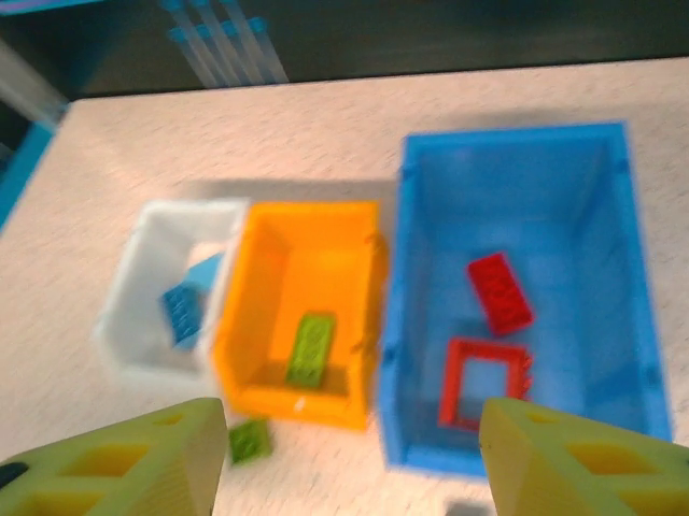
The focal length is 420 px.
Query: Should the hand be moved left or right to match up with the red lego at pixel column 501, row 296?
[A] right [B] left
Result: [A]
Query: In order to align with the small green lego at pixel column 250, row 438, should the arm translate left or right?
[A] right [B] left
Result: [B]
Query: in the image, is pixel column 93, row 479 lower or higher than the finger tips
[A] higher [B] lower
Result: [B]
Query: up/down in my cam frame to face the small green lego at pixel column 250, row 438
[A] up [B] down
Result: [B]
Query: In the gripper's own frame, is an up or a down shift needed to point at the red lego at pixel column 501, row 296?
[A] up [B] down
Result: [B]
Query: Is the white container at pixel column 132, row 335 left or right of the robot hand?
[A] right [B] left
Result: [B]
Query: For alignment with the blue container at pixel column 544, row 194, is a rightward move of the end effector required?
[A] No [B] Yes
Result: [B]
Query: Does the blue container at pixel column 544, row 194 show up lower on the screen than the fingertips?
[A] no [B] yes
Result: [A]
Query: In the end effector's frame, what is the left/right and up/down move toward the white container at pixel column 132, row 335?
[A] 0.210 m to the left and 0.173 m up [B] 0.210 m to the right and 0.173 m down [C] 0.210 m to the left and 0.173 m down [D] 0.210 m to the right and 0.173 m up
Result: [C]
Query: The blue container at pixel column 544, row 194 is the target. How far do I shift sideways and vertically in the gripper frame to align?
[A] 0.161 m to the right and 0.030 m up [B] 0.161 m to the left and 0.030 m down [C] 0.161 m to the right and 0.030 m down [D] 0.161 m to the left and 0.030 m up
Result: [C]
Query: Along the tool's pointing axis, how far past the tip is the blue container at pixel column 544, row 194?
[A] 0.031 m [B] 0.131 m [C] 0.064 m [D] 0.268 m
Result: [D]
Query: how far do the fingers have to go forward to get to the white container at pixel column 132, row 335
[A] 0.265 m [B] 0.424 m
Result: [A]
